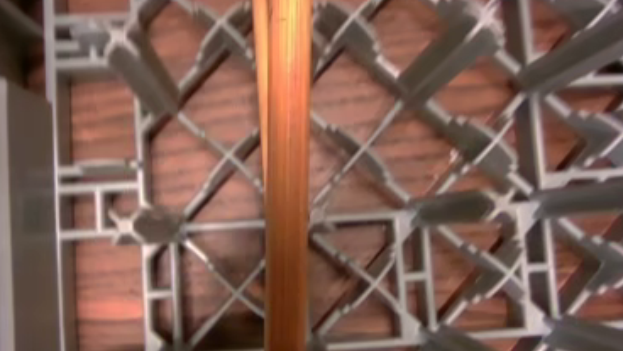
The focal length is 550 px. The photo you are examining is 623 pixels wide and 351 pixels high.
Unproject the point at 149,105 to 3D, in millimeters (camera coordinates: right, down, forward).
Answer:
(-62, -26, 208)

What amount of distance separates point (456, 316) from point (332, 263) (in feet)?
0.184

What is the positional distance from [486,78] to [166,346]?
0.181 metres

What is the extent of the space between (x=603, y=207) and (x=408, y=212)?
0.071 metres

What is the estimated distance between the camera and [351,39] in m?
0.232

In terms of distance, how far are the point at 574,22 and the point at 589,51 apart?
2.40 inches

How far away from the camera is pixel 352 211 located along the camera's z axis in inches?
9.28

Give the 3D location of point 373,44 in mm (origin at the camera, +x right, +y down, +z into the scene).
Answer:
(25, -53, 226)

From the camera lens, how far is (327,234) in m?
0.235

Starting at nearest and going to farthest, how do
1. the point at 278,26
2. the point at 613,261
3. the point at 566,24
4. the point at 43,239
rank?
the point at 278,26, the point at 43,239, the point at 613,261, the point at 566,24

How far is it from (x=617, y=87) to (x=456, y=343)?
142mm

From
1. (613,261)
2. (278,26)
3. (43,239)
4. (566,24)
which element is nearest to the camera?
(278,26)

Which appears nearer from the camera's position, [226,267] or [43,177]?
[43,177]

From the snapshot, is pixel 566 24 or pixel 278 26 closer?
pixel 278 26

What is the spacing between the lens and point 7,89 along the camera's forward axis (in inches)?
7.27

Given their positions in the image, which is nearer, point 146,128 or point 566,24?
point 146,128

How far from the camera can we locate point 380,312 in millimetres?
235

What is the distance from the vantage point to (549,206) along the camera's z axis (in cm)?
22.6

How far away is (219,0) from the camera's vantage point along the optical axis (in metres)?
0.247

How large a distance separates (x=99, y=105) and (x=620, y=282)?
0.227 meters

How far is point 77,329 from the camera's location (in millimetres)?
227

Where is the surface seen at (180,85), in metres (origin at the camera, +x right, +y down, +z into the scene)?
(-0.055, -0.038, 0.230)

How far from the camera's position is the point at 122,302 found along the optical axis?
230mm
